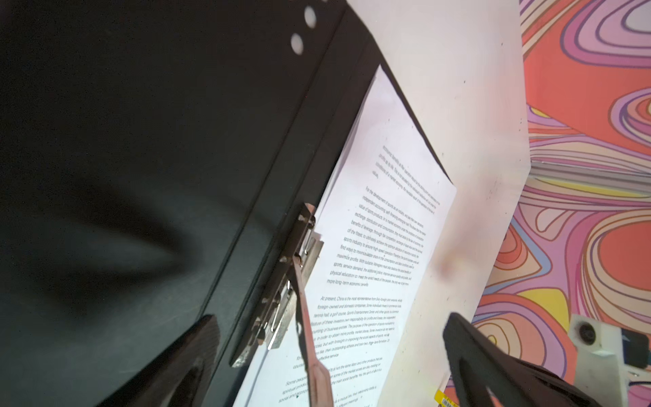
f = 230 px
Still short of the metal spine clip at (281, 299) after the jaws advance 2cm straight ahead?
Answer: Yes.
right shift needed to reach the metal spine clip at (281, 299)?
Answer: No.
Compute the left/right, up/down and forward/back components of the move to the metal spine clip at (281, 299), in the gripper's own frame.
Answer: 2.7cm left, then 2.9cm down, then 4.1cm forward.
